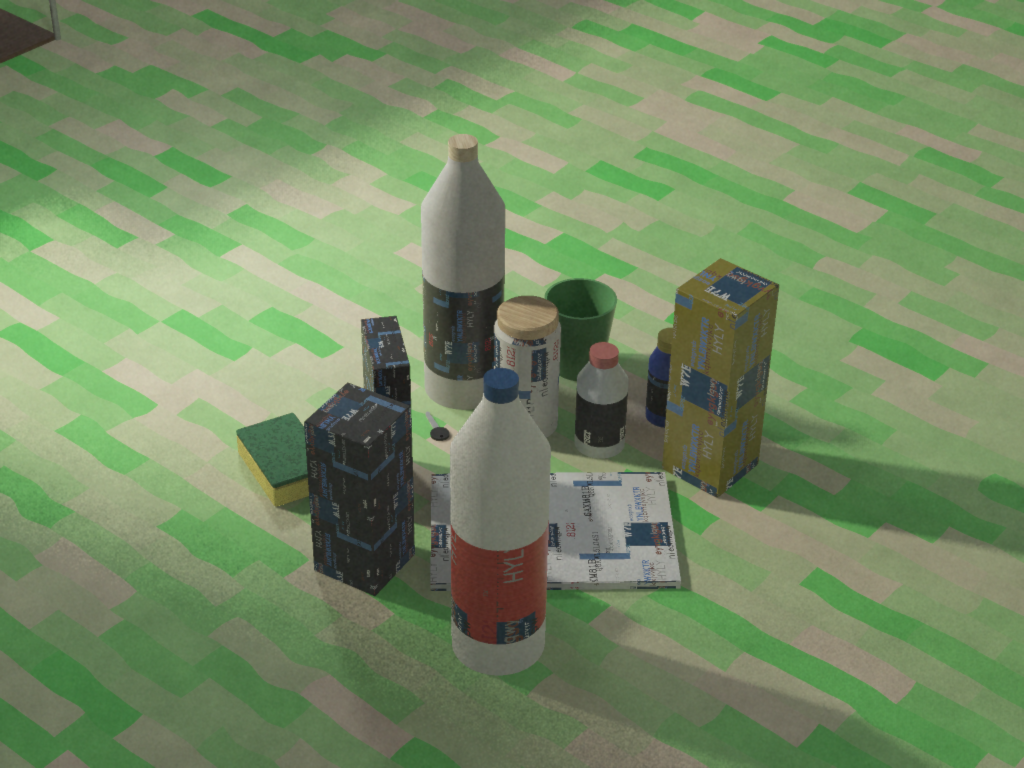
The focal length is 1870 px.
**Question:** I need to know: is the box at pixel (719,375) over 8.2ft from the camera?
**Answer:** No.

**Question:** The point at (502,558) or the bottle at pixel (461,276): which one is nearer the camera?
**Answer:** point at (502,558)

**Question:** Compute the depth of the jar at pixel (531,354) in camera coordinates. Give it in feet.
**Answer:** 6.3

